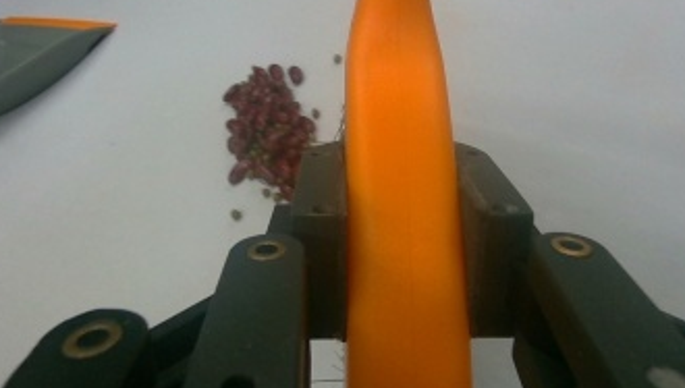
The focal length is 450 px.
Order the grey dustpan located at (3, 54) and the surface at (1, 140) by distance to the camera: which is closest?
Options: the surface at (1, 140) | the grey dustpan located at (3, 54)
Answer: the surface at (1, 140)
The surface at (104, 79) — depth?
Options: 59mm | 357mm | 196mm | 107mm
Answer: 357mm
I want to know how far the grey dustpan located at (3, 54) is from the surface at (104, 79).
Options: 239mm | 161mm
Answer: 161mm
